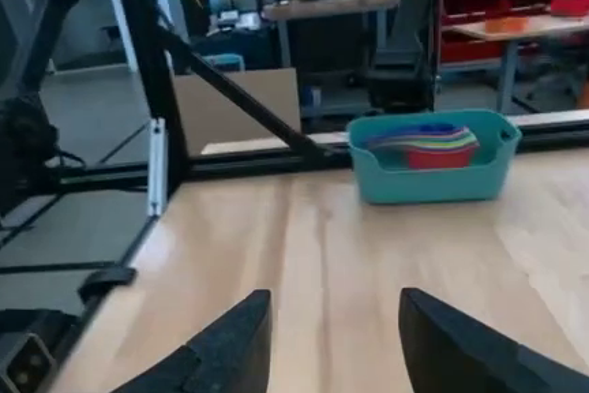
From the camera, how far is the teal basket? Roughly is fine. Answer: 53 centimeters
Looking at this picture, how long is the teal basket? Roughly is fine. Answer: 18 centimeters
For this image, determine the depth of the table mid-way at (581, 261). Roughly is fine. Answer: 41 centimeters
